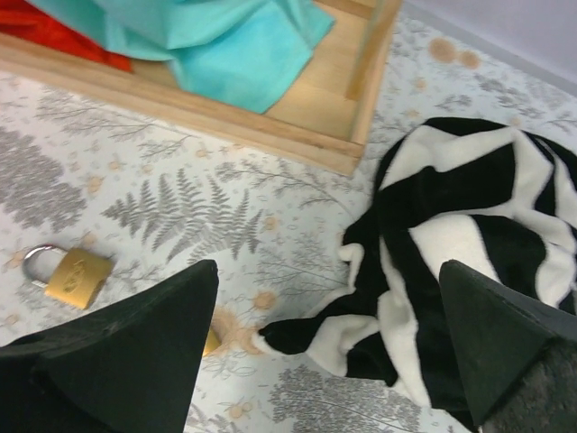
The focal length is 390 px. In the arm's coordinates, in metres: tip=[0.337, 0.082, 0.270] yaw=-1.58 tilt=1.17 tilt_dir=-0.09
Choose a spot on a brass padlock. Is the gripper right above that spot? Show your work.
Brass padlock: pixel (81, 272)
Where the gripper would land: (284, 310)
Gap right in the image ≈ -0.189 m
Gap up in the image ≈ 0.029 m
Image right, in the arm's axes = (cos(yaw), sin(yaw)) = (cos(-1.58), sin(-1.58)) = (-0.009, -1.000)
Image up, in the arm's axes = (-sin(yaw), cos(yaw)) = (1.000, -0.009)
Move = gap right × image right + gap up × image up = -0.189 × (-0.009, -1.000) + 0.029 × (1.000, -0.009) = (0.031, 0.189) m
Goal = tip + move = (0.337, 0.082) + (0.031, 0.189) = (0.368, 0.271) m
Length of the move = √(0.031² + 0.189²) = 0.192 m
Lined up (within 0.02 m)? 0.192 ≥ 0.02, so no
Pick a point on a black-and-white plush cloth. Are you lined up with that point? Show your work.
Black-and-white plush cloth: pixel (490, 202)
Where the gripper would land: (284, 310)
Gap right in the image ≈ 0.200 m
Gap up in the image ≈ 0.104 m
Image right, in the arm's axes = (cos(yaw), sin(yaw)) = (cos(-1.58), sin(-1.58)) = (-0.009, -1.000)
Image up, in the arm's axes = (-sin(yaw), cos(yaw)) = (1.000, -0.009)
Move = gap right × image right + gap up × image up = 0.200 × (-0.009, -1.000) + 0.104 × (1.000, -0.009) = (0.102, -0.201) m
Goal = tip + move = (0.337, 0.082) + (0.102, -0.201) = (0.439, -0.119) m
Length of the move = √(0.102² + (-0.201)²) = 0.225 m
Lined up (within 0.02 m)? 0.225 ≥ 0.02, so no
